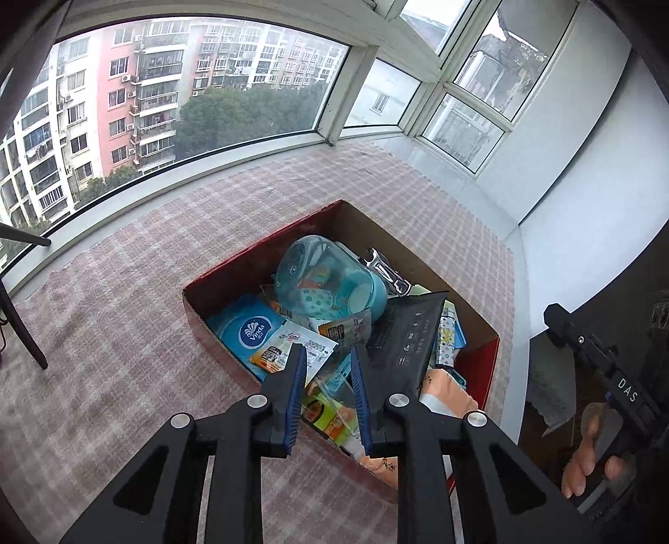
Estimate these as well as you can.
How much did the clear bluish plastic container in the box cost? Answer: The photo doesn't show what the container cost, so I can't tell.
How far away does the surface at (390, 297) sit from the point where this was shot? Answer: 11.8 inches.
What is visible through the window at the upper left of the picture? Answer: Multi-storey apartment buildings and green trees are visible there.
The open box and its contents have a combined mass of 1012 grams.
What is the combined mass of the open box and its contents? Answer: The combined mass is 1012 grams.
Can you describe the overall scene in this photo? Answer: An open box filled with assorted household items and packets sits on a checkered cloth beside large windows. Black gripper jaws reach in from the bottom, and a hand holding another black device is visible at the right. Apartment buildings and green trees can be seen outside.
